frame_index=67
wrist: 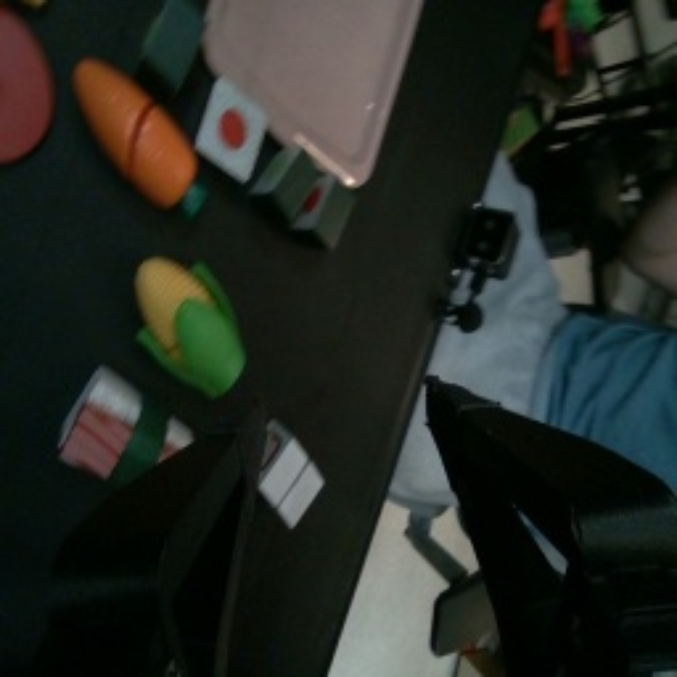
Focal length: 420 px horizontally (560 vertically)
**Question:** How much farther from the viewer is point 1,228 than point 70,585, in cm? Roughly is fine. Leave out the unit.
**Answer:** 15

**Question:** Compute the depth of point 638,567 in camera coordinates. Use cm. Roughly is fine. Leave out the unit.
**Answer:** 7

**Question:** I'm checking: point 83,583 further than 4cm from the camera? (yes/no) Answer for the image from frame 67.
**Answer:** Yes

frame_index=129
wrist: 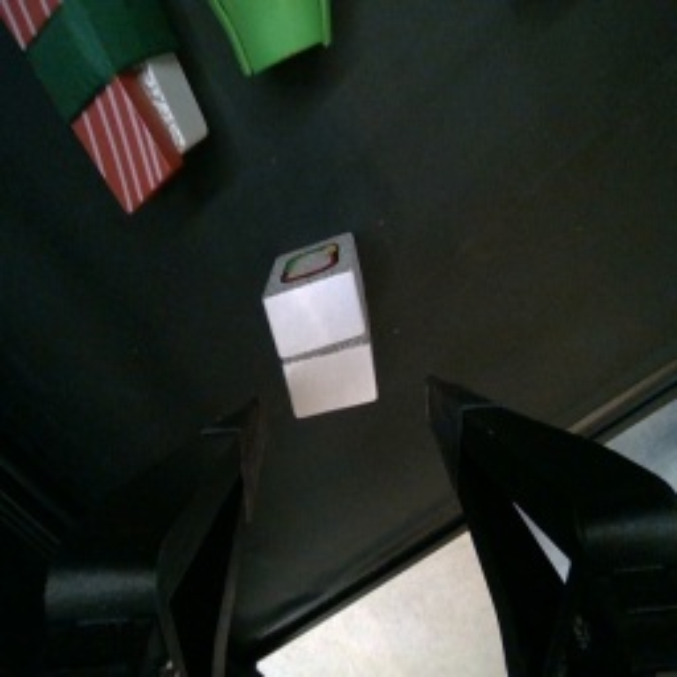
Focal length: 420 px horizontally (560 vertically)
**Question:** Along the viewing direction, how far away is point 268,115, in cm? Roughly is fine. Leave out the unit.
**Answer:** 18

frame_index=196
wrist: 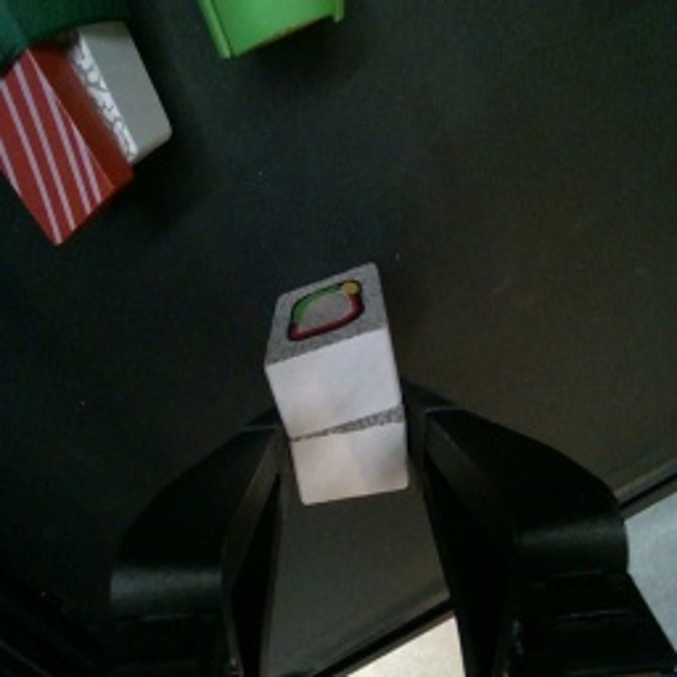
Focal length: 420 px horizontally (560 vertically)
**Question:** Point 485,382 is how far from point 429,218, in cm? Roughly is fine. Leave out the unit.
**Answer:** 6

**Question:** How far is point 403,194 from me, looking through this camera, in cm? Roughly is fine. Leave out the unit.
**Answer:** 14

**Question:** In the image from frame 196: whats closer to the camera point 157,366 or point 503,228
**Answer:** point 503,228

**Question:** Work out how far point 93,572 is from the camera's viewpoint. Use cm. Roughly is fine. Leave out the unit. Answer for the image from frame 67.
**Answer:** 7

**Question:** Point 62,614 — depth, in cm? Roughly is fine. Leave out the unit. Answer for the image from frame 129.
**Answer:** 7

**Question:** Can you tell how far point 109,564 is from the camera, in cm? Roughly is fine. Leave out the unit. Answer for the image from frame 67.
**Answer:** 7

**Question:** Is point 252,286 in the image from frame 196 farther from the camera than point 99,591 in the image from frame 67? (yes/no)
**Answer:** Yes

